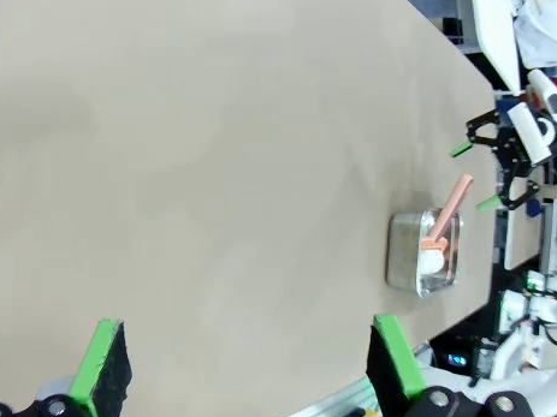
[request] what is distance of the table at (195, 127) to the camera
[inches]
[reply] The camera is 13.9 in from the table at (195, 127).
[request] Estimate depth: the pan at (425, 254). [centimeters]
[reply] About 62.5 cm from the camera.
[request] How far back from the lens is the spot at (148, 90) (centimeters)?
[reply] I'd estimate 31.7 cm.
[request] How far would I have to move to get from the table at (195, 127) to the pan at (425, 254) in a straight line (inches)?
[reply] Roughly 16.5 in.
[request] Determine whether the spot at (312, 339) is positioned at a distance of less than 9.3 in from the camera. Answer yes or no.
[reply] no
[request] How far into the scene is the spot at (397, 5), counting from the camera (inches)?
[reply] 25.2 in, roughly.
